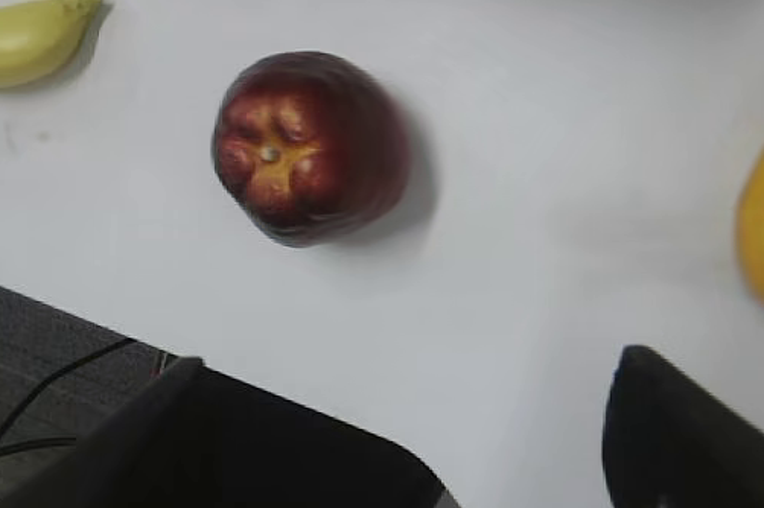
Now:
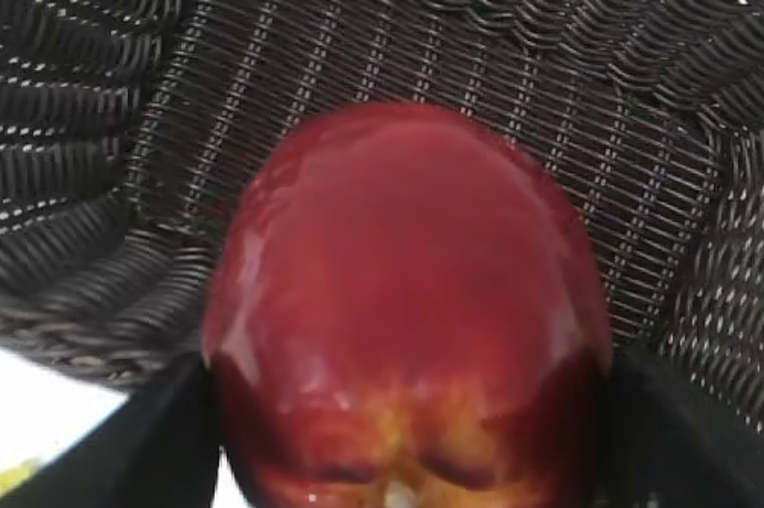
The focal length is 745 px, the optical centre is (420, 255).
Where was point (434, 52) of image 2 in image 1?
out of view
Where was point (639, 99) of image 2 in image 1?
out of view
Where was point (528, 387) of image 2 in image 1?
moved
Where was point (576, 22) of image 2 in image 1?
out of view
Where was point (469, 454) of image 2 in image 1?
moved
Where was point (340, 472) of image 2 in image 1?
moved
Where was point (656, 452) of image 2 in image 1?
on the gripper
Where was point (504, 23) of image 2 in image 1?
out of view
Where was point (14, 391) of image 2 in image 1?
out of view
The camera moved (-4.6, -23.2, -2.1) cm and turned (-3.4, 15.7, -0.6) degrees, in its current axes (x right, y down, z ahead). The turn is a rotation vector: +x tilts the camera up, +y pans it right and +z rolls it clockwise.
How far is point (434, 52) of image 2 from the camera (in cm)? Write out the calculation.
Match in image 1: out of view, so can't triangulate
Depth: about 27.4 cm
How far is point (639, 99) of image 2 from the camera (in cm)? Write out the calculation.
Match in image 1: out of view, so can't triangulate
Depth: about 27.6 cm
